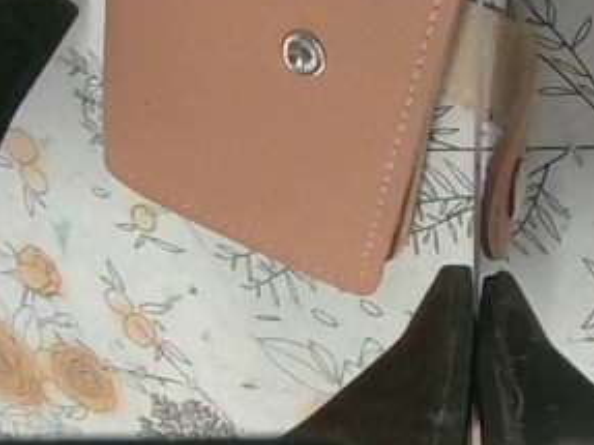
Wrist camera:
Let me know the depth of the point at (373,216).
18.2cm
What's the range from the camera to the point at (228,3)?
17.4cm
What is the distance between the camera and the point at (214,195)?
20.2cm
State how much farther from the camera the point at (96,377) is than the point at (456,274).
16.3cm
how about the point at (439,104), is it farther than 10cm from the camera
Yes
